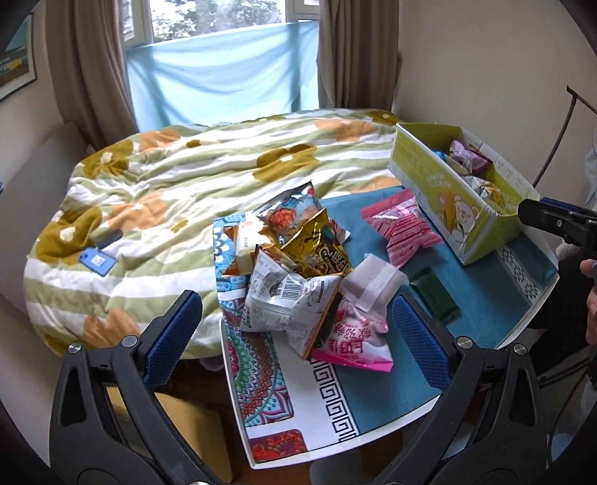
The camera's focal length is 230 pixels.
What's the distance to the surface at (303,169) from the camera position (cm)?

roughly 81.9 centimetres

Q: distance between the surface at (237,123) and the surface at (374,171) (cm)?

roughly 78.7 centimetres

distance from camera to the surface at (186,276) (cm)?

roughly 57.6 centimetres

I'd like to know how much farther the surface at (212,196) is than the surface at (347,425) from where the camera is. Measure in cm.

roughly 56.7 centimetres

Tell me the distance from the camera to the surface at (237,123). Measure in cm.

roughly 114.9 centimetres

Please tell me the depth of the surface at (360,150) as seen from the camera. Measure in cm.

roughly 94.5 centimetres

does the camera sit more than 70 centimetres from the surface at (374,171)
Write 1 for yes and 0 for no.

1

